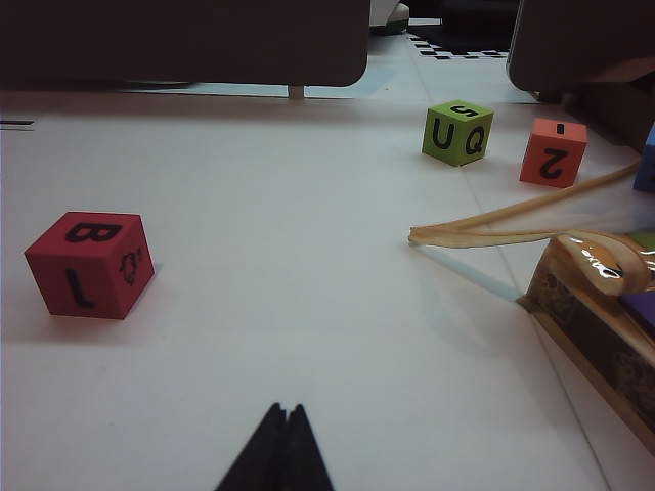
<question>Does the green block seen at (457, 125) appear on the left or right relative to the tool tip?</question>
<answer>Right!</answer>
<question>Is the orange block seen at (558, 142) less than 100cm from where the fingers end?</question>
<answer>yes</answer>
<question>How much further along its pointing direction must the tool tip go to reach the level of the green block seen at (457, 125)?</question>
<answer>The green block seen at (457, 125) is 42.1cm ahead.</answer>
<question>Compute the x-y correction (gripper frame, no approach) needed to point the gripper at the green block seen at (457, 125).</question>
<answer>The sideways and vertical offset from the gripper's axis to the green block seen at (457, 125) is 13.0cm to the right and 6.7cm down.</answer>
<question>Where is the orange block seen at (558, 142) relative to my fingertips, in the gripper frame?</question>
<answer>The gripper should go 22.0cm to the right, 7.2cm down and 38.2cm forward.</answer>
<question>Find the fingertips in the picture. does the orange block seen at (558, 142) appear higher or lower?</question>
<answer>In the picture, the orange block seen at (558, 142) appears higher than the fingertips.</answer>
